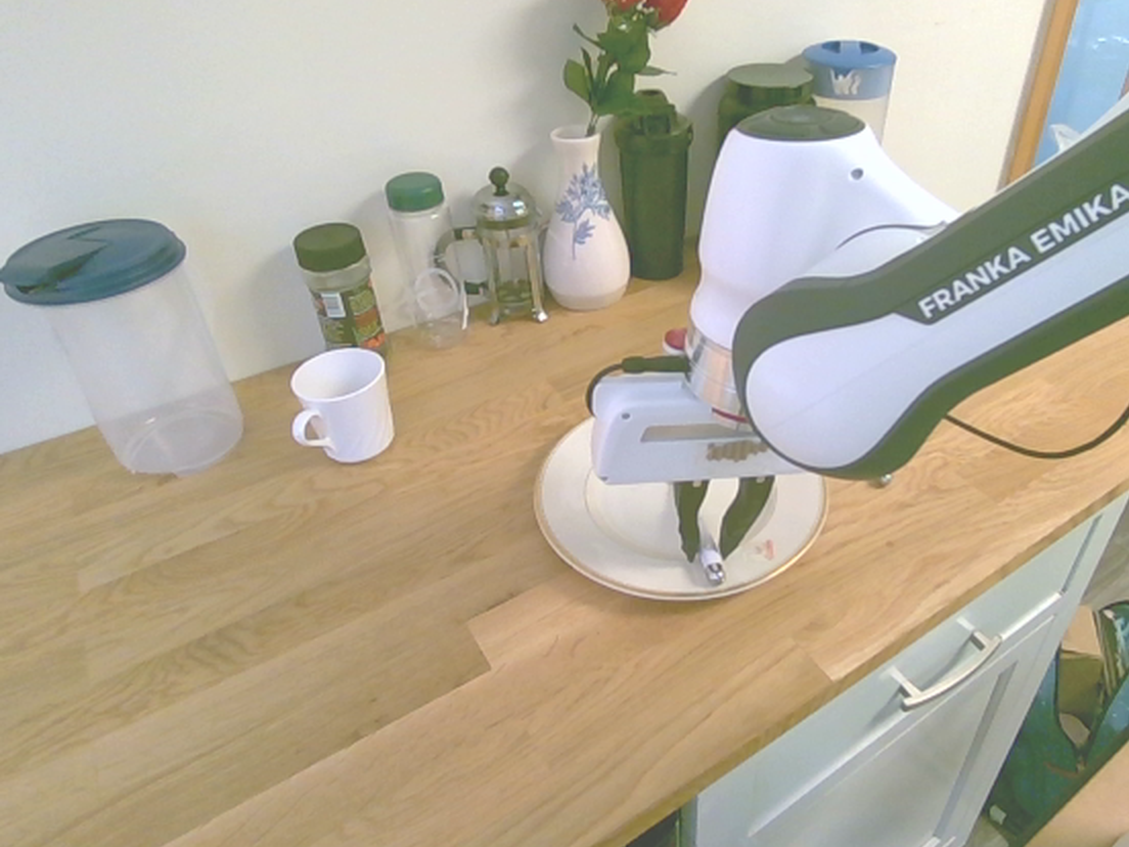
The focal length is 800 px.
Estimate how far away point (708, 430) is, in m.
0.535
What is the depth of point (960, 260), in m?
0.298
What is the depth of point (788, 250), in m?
0.426
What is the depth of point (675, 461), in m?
0.544
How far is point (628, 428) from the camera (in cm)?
51.9
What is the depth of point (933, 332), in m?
0.313
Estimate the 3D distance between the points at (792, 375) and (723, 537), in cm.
31.3
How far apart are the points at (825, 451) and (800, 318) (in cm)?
6.0
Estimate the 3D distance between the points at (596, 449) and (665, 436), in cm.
4.7
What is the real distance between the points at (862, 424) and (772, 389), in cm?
4.2
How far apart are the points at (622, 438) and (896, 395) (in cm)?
23.1
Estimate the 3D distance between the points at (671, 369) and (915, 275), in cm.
22.2
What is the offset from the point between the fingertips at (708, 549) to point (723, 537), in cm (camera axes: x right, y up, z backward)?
1.1, 1.0, 0.3
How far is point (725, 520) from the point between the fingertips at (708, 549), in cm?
2.9
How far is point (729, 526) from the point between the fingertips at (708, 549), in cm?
3.3
